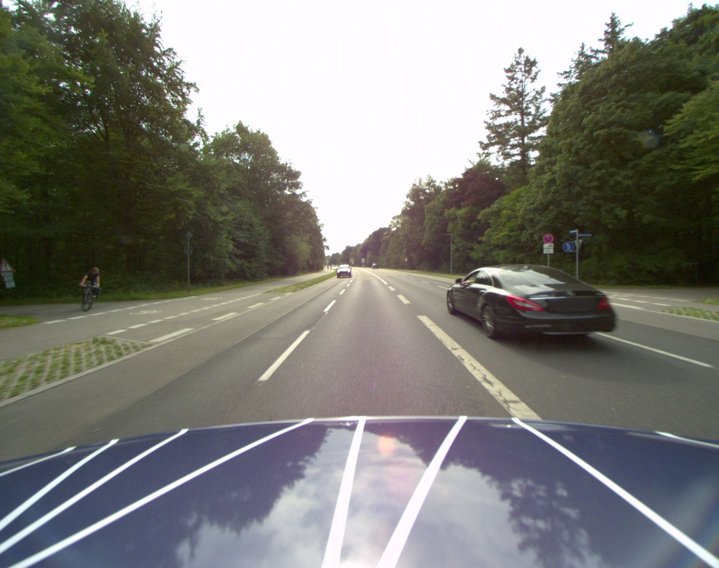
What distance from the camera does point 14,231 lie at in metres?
15.0

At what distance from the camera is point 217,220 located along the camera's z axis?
21383 millimetres

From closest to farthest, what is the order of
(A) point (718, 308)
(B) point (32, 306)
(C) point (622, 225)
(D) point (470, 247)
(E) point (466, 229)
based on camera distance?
(A) point (718, 308), (B) point (32, 306), (C) point (622, 225), (D) point (470, 247), (E) point (466, 229)

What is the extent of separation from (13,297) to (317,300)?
16061 mm

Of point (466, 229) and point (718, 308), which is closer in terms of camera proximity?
point (718, 308)

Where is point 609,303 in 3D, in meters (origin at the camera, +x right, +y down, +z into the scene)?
(3.26, 0.25, 3.84)

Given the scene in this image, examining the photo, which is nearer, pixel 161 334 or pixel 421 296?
pixel 161 334

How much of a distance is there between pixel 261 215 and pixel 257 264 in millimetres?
8198

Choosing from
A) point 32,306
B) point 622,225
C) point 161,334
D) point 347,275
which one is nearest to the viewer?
point 161,334

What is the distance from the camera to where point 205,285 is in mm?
21418

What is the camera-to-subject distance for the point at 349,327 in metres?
7.97

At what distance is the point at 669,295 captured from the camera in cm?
1422

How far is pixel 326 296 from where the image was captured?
16006 millimetres

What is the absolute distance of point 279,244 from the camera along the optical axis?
45527mm

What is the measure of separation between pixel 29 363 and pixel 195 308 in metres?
6.94

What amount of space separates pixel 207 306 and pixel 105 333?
506 centimetres

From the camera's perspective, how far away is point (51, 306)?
47.3ft

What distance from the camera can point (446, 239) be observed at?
47.8m

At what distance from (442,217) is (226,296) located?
3357 centimetres

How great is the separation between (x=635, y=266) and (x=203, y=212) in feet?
101

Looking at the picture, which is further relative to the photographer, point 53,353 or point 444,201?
point 444,201

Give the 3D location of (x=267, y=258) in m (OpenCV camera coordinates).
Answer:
(-10.99, -3.15, 35.69)

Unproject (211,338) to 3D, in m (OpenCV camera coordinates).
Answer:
(-3.66, 1.32, 7.47)
